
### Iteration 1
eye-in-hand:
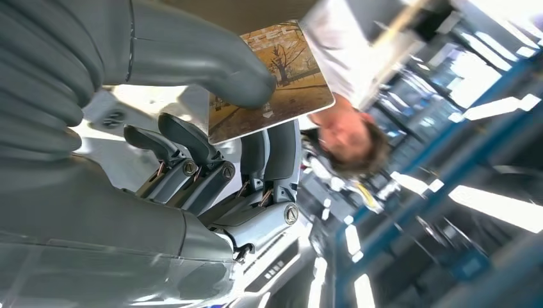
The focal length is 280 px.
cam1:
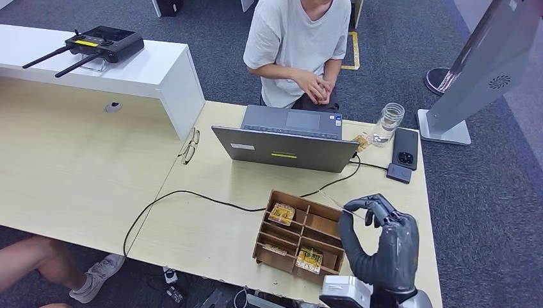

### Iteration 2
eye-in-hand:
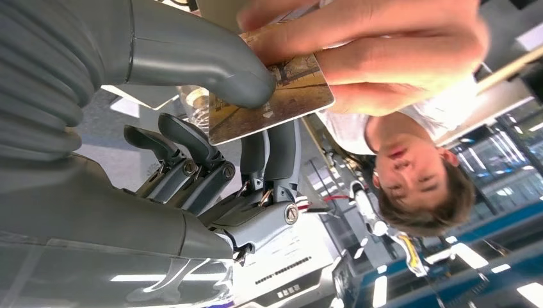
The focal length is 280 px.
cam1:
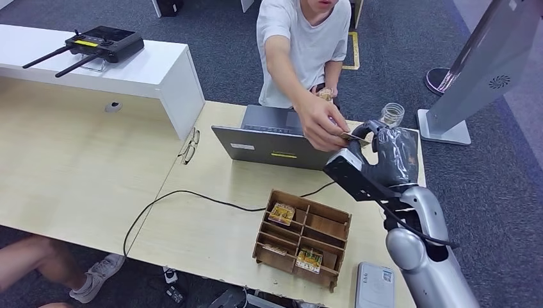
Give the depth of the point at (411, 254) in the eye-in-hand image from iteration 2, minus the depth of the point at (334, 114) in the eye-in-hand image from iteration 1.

92 centimetres.

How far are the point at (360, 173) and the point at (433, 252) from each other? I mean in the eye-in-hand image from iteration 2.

69 centimetres.

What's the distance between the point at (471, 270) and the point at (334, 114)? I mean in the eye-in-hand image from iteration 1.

172 centimetres.

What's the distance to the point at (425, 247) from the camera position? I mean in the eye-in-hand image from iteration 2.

181 centimetres.

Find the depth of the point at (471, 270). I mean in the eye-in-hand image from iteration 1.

180 centimetres.

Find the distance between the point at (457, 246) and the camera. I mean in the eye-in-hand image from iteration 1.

187 centimetres.

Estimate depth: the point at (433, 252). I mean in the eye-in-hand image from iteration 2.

177 centimetres.

